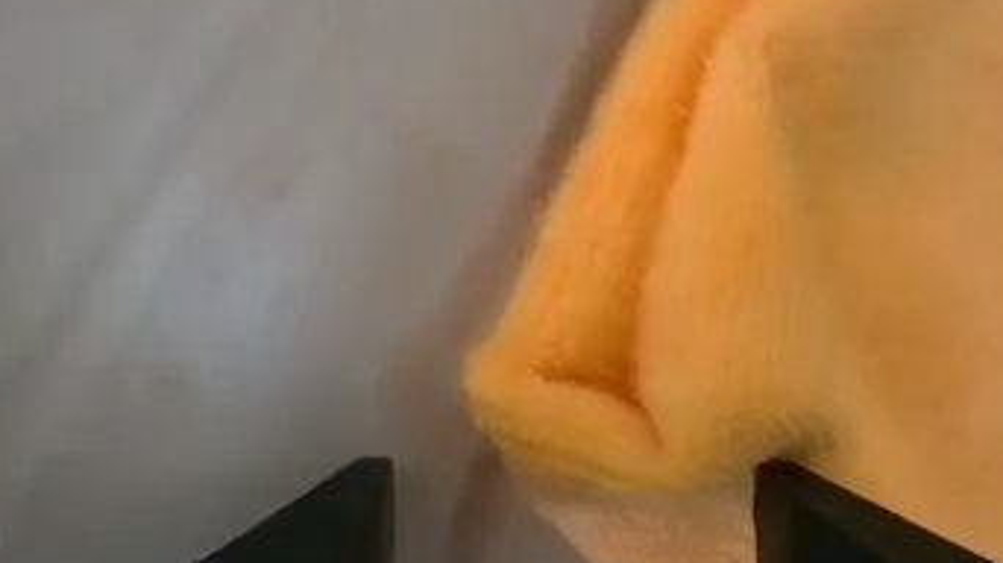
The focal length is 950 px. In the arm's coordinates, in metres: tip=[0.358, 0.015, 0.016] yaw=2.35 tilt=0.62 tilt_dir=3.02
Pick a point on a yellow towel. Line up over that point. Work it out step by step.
Yellow towel: pixel (986, 162)
Spot straight below the gripper: (554, 494)
Offset right in the image: about 0.081 m
Offset up in the image: about 0.046 m
Image right, in the arm's axes = (cos(yaw), sin(yaw)) = (cos(2.35), sin(2.35)) = (-0.703, 0.711)
Image up, in the arm's axes = (-sin(yaw), cos(yaw)) = (-0.711, -0.703)
Move = offset right * image right + offset up * image up = 0.081 * (-0.703, 0.711) + 0.046 * (-0.711, -0.703) = (-0.090, 0.025) m
New position = tip + move = (0.358, 0.015) + (-0.090, 0.025) = (0.268, 0.040) m
Length of the move = sqrt((-0.090)^2 + 0.025^2) = 0.093 m
Lined up before the move (within 0.02 m)? 0.093 >= 0.02, so no
